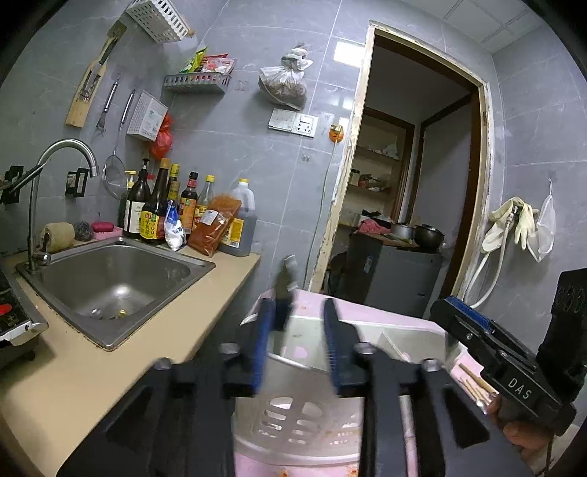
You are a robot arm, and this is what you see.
measured depth of the point at x=352, y=260 (cm): 156
the point at x=367, y=77 depth from viewpoint (cm): 71
depth order the point at x=239, y=195 vs the point at x=424, y=282 - farther: point at x=424, y=282
measured depth of the point at x=200, y=307 (cm): 36
proximity winner the point at x=194, y=326 vs the point at x=209, y=372: point at x=209, y=372
